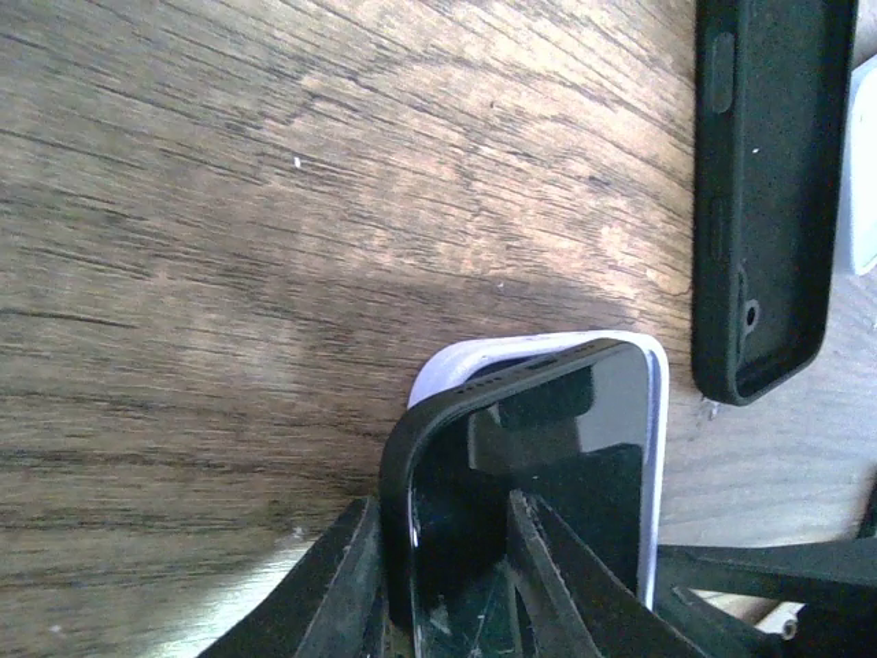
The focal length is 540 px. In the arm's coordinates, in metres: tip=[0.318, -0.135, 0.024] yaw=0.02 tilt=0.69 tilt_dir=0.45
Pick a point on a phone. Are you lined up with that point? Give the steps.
Phone: pixel (562, 428)
Spot straight below the gripper: (447, 529)
Offset right in the picture ~ 0.027 m
Offset up in the picture ~ 0.013 m
Picture right, in the arm's axes = (cos(yaw), sin(yaw)) = (cos(0.02), sin(0.02)) = (1.000, 0.020)
Picture up, in the arm's axes = (-sin(yaw), cos(yaw)) = (-0.020, 1.000)
Move = offset right * picture right + offset up * picture up = 0.027 * (1.000, 0.020) + 0.013 * (-0.020, 1.000) = (0.027, 0.014) m
Target = tip + move = (0.318, -0.135) + (0.027, 0.014) = (0.345, -0.121) m
Distance to move = sqrt(0.027**2 + 0.014**2) = 0.030 m
Lined up (within 0.02 m)? 0.030 >= 0.02, so no
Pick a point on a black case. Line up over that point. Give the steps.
Black case: pixel (772, 55)
Spot straight below the gripper: (447, 529)
Offset right in the picture ~ 0.130 m
Offset up in the picture ~ 0.105 m
Picture right, in the arm's axes = (cos(yaw), sin(yaw)) = (cos(0.02), sin(0.02)) = (1.000, 0.020)
Picture up, in the arm's axes = (-sin(yaw), cos(yaw)) = (-0.020, 1.000)
Move = offset right * picture right + offset up * picture up = 0.130 * (1.000, 0.020) + 0.105 * (-0.020, 1.000) = (0.128, 0.108) m
Target = tip + move = (0.318, -0.135) + (0.128, 0.108) = (0.446, -0.027) m
Distance to move = sqrt(0.128**2 + 0.108**2) = 0.167 m
Lined up before moving (within 0.02 m)? 0.167 >= 0.02, so no
